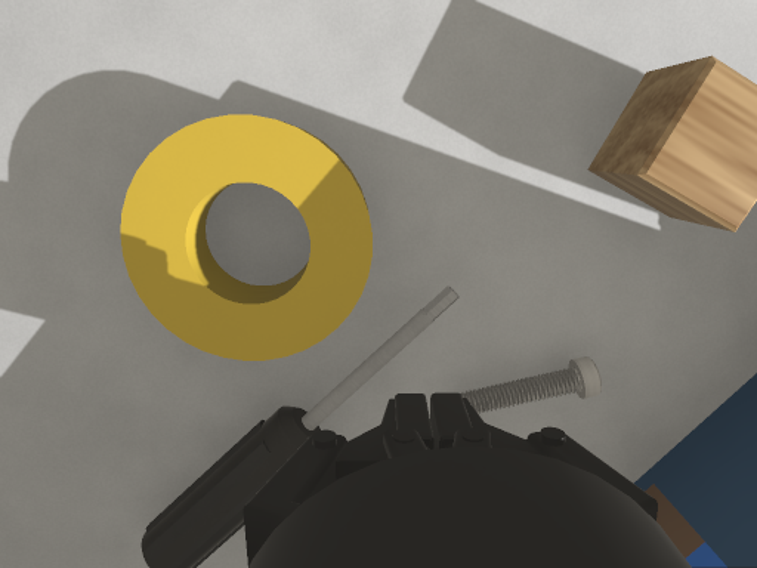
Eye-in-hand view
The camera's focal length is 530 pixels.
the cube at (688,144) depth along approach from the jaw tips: 0.015 m
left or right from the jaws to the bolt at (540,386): right
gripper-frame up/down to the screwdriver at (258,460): down: 0.020 m
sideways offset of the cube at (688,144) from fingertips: right: 0.061 m
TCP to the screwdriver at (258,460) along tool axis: 0.023 m
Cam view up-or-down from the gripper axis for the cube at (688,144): up
